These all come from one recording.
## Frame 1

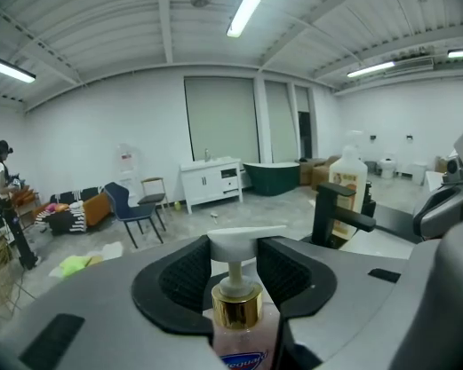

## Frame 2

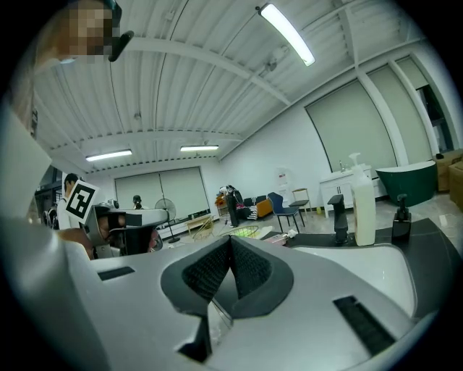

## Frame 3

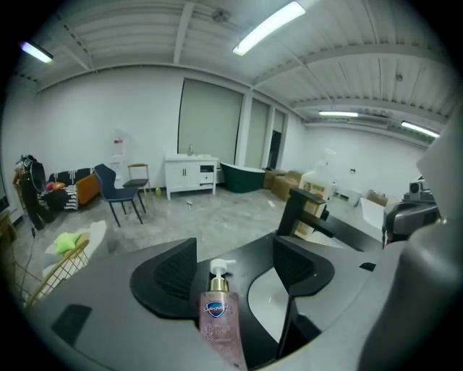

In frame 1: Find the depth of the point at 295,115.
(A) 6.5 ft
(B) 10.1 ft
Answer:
(B) 10.1 ft
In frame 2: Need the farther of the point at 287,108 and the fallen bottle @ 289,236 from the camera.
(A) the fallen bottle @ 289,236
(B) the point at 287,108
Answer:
(B) the point at 287,108
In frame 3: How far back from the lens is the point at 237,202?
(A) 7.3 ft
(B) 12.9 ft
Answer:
(A) 7.3 ft
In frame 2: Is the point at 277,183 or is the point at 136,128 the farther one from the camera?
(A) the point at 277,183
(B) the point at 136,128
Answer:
(A) the point at 277,183
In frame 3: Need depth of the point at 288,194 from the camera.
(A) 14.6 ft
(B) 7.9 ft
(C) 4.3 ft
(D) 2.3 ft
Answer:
(B) 7.9 ft
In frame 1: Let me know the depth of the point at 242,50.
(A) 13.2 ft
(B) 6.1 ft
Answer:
(B) 6.1 ft
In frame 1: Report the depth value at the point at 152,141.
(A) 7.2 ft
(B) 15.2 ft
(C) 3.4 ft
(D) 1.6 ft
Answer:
(A) 7.2 ft
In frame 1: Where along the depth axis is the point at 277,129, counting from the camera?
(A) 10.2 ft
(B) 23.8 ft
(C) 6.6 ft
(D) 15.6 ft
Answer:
(A) 10.2 ft
